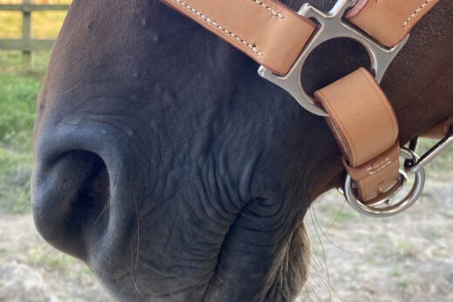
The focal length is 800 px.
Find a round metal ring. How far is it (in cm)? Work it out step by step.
Position in the image: (388, 204)
Edges: (354, 209), (425, 175)
Apparent size = √((425 - 354)² + (209 - 175)²) = 79 px
True size ≈ 4.3 cm
Distance from the camera = focal length × true size / apparent size = 800 × 4.3 / 79 = 43.5 cm
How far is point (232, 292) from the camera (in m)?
0.432
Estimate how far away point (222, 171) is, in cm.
41.3
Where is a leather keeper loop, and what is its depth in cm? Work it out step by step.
Position in the image: (363, 130)
Edges: (347, 75), (382, 191)
Apparent size = √((382 - 347)² + (191 - 75)²) = 121 px
True size ≈ 6.0 cm
Distance from the camera = focal length × true size / apparent size = 800 × 6.0 / 121 = 39.7 cm
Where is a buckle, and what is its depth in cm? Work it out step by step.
Position in the image: (320, 36)
Edges: (275, 83), (407, 36)
Apparent size = √((407 - 275)² + (83 - 36)²) = 140 px
True size ≈ 6.7 cm
Distance from the camera = focal length × true size / apparent size = 800 × 6.7 / 140 = 38.3 cm
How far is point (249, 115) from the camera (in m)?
0.407
